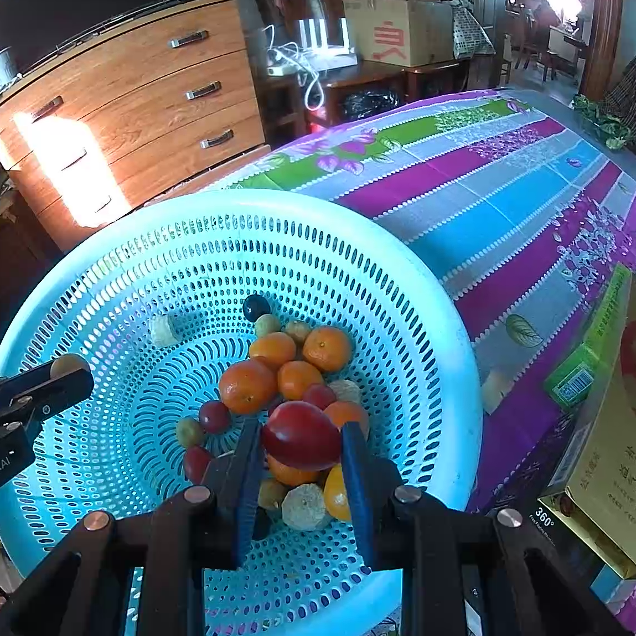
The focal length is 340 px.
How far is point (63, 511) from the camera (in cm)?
18.7
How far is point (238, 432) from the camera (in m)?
0.27
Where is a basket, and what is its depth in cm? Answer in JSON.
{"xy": [190, 259], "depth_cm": 28.8}
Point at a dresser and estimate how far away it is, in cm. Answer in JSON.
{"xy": [150, 109], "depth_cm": 70.5}
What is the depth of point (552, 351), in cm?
28.4
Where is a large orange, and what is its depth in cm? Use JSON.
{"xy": [297, 373], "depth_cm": 26.0}
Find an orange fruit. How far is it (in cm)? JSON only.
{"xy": [328, 348], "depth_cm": 27.3}
